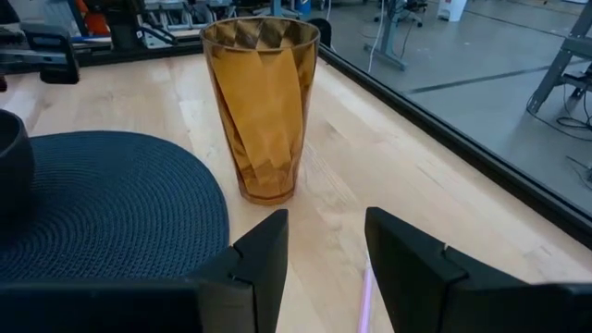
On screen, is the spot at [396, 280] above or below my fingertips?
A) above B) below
B

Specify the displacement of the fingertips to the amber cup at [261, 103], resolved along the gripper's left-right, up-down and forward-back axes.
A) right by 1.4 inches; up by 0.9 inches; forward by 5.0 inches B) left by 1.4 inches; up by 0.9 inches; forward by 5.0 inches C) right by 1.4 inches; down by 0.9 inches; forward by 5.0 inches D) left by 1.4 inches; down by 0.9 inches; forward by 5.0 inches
B

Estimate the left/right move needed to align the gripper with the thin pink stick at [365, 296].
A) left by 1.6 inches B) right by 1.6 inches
B

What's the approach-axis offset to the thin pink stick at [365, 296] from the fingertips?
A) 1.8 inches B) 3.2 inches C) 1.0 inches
B

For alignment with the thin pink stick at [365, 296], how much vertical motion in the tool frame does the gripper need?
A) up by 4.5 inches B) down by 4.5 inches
B

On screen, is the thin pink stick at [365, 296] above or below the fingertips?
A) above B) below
B

